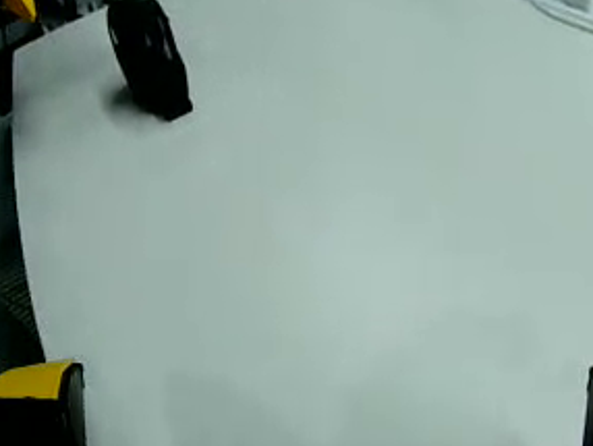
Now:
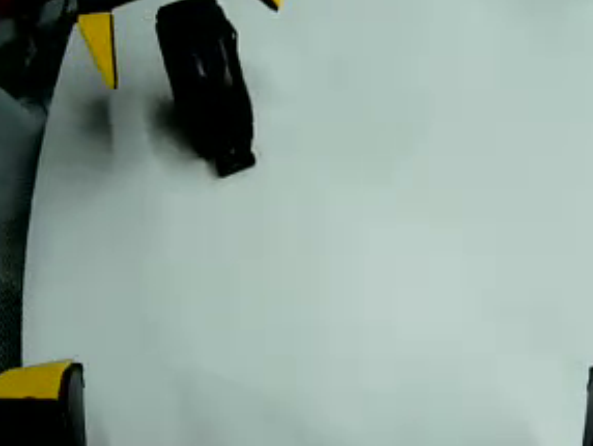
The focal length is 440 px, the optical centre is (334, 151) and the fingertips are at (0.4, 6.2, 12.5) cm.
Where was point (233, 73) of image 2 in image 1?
[170, 47]
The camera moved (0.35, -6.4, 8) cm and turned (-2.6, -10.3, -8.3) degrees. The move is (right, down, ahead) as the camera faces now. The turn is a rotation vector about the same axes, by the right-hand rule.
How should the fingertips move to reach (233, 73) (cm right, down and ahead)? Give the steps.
In image 1: (170, 47)
Lens distortion: too large to triangulate
Depth: about 24.8 cm
Right of the camera: about -5.9 cm
Down from the camera: about -4.5 cm
Offset = (right, down, depth) - fingertips = (-5.9, -4.5, 24.8) - (0.4, 6.2, 12.5) = (-6.3, -10.7, 12.3) cm
Between the fingers? no
